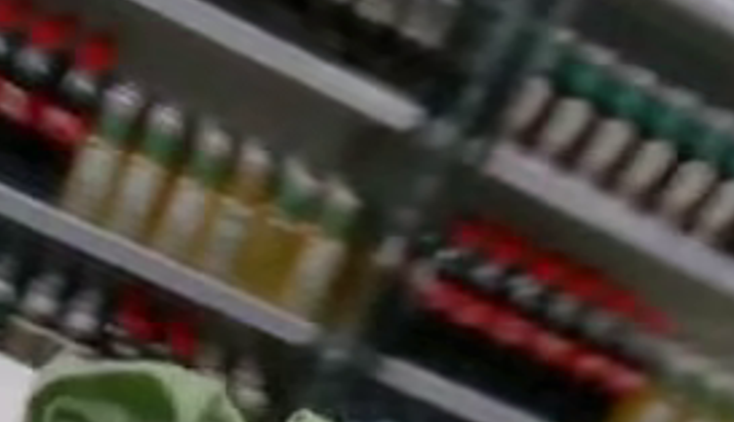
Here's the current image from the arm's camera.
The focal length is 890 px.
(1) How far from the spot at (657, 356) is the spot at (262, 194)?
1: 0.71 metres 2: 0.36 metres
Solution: 1: 0.71 metres
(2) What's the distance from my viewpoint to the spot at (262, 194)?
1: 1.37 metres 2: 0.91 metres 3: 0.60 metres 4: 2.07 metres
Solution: 1: 1.37 metres
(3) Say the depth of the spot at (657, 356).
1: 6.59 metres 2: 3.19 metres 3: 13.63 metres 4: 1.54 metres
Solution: 4: 1.54 metres
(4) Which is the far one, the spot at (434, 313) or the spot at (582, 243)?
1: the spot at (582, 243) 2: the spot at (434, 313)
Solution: 1: the spot at (582, 243)
